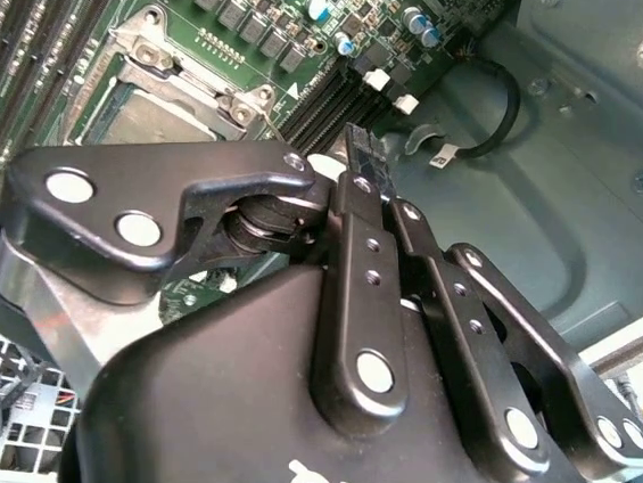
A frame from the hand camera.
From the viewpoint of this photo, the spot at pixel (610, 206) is 5 inches away.
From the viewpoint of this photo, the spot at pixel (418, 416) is 3 inches away.
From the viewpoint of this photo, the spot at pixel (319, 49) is 8 inches away.
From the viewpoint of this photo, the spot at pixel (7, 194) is 3 inches away.
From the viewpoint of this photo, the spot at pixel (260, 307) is 3 inches away.
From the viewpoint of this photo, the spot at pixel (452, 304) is 4 inches away.
